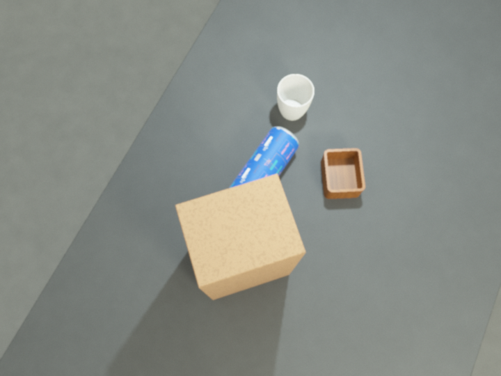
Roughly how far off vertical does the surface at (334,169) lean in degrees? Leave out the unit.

90

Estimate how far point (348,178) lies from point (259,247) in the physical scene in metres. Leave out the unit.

0.297

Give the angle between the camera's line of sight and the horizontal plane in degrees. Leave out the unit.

73

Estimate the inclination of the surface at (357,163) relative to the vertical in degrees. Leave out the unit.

4

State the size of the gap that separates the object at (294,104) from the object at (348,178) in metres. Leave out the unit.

0.074

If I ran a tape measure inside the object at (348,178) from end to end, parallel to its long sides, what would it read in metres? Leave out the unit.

0.062

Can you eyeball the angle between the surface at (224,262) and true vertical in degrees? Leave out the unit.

90

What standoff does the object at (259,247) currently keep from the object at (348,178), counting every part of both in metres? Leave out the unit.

0.095

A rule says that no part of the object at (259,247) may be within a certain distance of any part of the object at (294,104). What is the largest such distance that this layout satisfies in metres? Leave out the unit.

0.163

